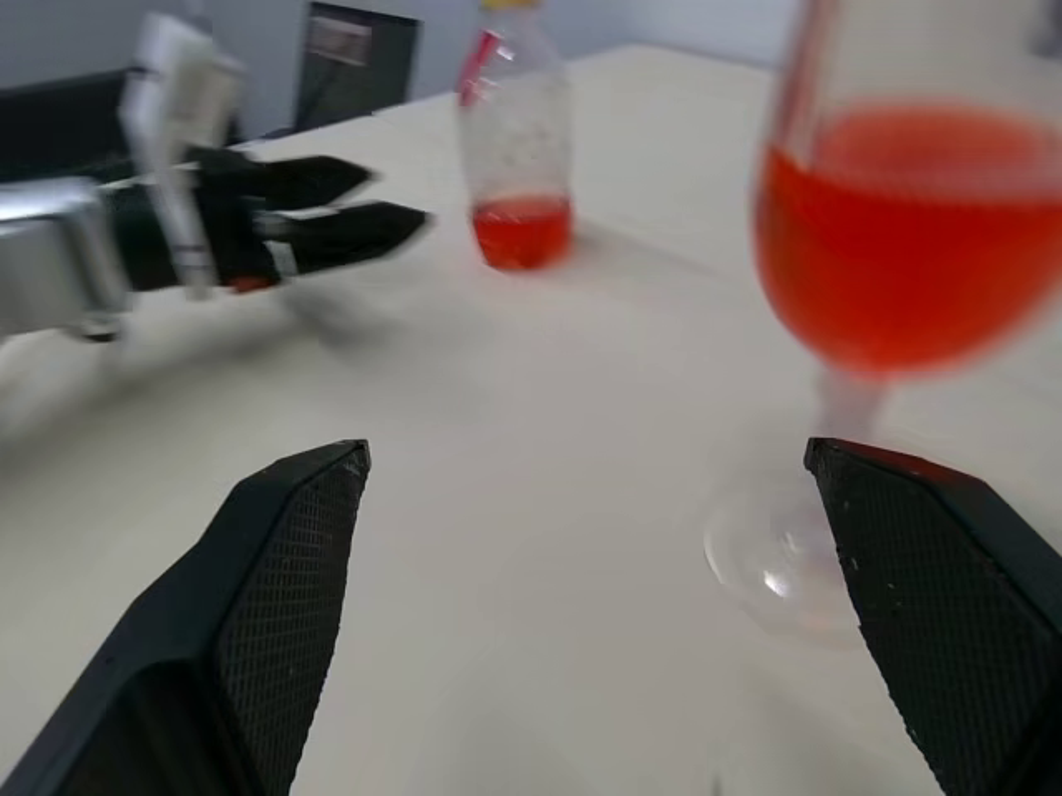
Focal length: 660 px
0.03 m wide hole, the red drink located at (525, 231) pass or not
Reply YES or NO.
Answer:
NO
